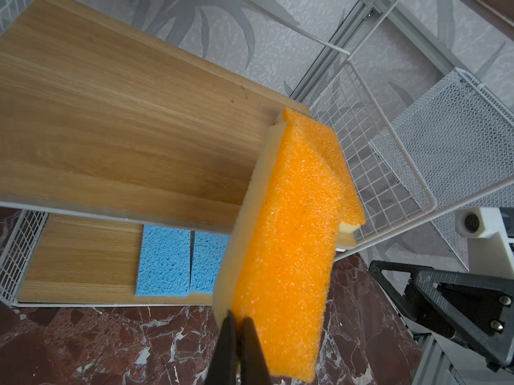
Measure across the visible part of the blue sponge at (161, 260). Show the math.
Real size ≈ 7.5 cm
Edge pixels: (139, 260), (189, 262)
Size in the image = √((189 - 139)² + (262 - 260)²) = 50 px
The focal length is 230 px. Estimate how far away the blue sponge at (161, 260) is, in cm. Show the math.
Distance from the camera = focal length × real size / size in the image = 230 × 7.5 / 50 = 34.5 cm
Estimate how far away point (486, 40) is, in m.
0.43
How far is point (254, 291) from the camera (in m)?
0.09
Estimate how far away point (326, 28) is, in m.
0.57
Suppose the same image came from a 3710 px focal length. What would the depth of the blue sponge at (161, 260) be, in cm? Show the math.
Distance from the camera = focal length × real size / size in the image = 3710 × 7.5 / 50 = 556.5 cm
